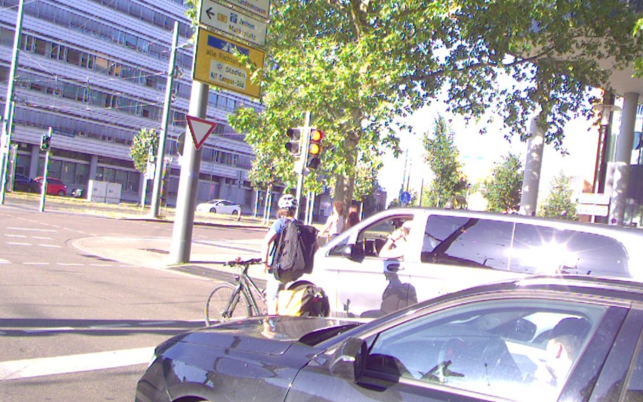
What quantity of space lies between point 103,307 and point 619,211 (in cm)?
3162

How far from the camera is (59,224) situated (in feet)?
78.3

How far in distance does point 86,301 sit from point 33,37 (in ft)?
195

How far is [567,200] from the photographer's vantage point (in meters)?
51.7

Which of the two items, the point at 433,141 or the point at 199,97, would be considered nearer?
the point at 433,141

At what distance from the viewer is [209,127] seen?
15.3 m

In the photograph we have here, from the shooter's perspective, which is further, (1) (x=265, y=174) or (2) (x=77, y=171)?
(2) (x=77, y=171)

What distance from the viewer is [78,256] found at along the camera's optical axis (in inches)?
592

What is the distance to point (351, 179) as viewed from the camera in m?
17.8

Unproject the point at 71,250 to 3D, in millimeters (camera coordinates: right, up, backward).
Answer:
(-6140, -1213, -16178)

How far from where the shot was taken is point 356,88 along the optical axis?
14.3 meters

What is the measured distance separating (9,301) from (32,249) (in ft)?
24.4

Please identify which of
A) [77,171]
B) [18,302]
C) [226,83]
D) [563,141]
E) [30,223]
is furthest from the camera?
[77,171]

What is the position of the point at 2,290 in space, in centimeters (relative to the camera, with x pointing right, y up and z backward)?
(-444, -122, -922)

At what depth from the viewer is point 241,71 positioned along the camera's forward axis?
1574 centimetres

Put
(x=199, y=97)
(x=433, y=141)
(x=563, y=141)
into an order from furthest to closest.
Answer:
(x=199, y=97) → (x=433, y=141) → (x=563, y=141)

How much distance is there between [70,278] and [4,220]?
13025 mm

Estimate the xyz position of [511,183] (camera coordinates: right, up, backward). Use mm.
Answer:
(13640, 1221, -43597)

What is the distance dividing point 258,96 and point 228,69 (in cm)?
109

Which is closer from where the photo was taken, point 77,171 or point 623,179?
point 623,179

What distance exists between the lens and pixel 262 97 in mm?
16237

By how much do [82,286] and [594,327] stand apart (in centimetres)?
962

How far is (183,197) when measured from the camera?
76.8 meters
